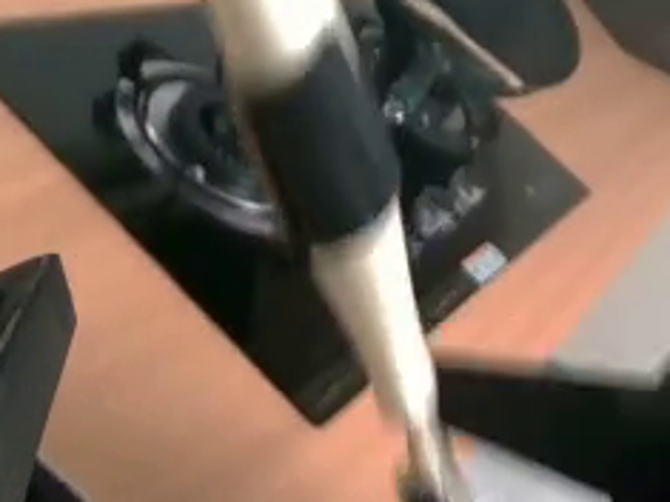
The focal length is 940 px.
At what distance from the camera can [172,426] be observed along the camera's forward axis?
0.546 metres

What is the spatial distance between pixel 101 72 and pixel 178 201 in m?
0.134

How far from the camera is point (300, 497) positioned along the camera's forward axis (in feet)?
1.873

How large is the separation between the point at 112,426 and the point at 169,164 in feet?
0.721

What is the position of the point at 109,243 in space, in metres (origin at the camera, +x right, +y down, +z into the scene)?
(-0.149, -0.004, 0.623)

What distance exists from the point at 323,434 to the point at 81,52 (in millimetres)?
358

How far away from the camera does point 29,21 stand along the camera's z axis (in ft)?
2.390

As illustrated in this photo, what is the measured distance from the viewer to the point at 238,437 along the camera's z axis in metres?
0.572

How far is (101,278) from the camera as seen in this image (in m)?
0.596

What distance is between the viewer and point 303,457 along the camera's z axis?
1.950ft

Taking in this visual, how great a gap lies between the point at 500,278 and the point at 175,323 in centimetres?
33.9

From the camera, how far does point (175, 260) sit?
63.8 centimetres

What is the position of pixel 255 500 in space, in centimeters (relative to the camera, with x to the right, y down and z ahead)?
(-4.7, 15.0, 55.1)

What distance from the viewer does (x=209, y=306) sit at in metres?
0.625

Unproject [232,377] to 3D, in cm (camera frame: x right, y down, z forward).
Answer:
(-6.6, 8.3, 60.2)

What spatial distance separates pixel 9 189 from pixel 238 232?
15.8 cm

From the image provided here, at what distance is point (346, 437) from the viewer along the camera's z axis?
62.0 centimetres
